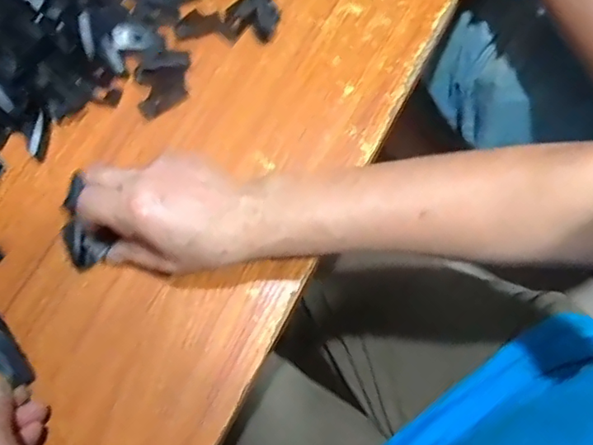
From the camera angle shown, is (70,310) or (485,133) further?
(485,133)

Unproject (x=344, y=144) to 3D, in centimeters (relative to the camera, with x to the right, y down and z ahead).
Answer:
(3.7, -6.1, 42.3)

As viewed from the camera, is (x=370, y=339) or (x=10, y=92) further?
(x=370, y=339)

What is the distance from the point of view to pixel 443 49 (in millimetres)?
569

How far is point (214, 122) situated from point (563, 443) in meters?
0.319

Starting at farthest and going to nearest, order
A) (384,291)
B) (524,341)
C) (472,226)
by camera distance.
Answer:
1. (384,291)
2. (524,341)
3. (472,226)

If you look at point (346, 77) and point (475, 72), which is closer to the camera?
point (346, 77)

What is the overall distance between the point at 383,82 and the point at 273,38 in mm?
99

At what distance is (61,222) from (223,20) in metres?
0.211

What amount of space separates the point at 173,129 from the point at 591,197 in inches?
11.77

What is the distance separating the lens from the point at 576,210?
0.295 meters

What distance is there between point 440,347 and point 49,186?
36.6cm

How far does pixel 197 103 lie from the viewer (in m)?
0.440

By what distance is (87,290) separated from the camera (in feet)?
1.310

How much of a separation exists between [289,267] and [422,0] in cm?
25.6

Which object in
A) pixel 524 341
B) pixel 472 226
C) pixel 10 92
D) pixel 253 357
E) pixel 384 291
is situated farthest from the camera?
pixel 384 291

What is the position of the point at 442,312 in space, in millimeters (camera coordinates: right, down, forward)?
(136, 84, 507)

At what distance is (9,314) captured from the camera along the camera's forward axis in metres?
0.393

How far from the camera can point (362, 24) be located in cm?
45.8

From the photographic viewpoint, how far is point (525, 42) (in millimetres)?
540

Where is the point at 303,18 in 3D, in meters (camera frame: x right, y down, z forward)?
(0.006, -0.173, 0.462)

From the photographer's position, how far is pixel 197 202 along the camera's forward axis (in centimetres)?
34.2

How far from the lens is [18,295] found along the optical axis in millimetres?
399
